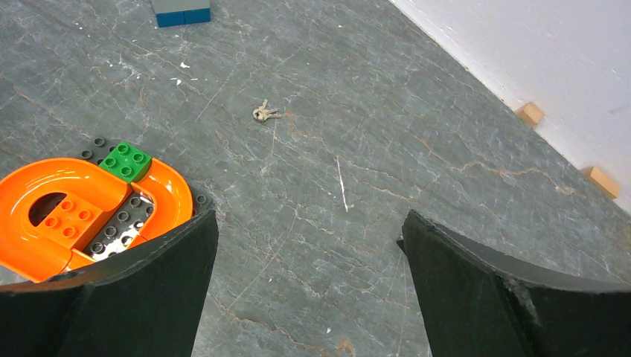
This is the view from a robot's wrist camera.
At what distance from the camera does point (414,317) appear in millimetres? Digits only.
329

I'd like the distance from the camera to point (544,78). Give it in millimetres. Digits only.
472

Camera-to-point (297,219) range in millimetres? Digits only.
338

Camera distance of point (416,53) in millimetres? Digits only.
492

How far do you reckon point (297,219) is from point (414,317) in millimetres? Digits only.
157

